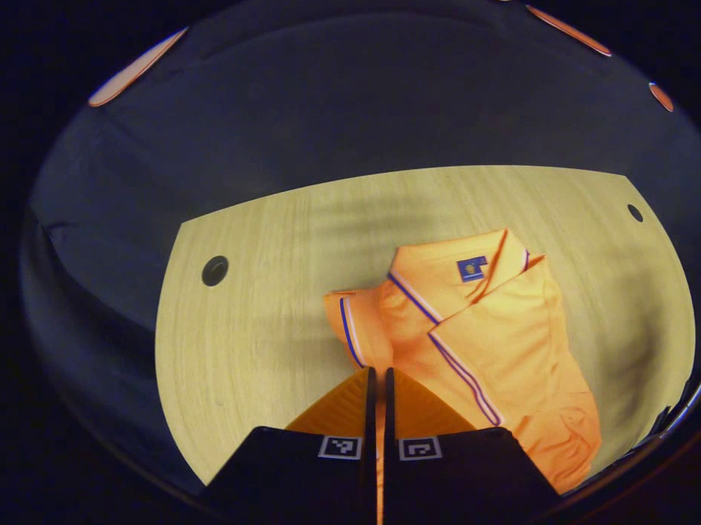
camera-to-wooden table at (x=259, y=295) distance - 12.8 inches
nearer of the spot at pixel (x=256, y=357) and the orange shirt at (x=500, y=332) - The orange shirt at (x=500, y=332)
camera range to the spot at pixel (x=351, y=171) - 15.1 inches
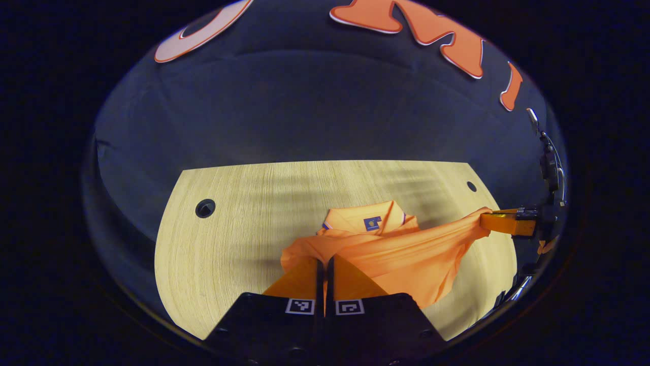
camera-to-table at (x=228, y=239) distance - 10.7 inches
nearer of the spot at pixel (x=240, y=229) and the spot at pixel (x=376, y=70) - The spot at pixel (x=376, y=70)
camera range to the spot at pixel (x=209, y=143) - 12.0 inches
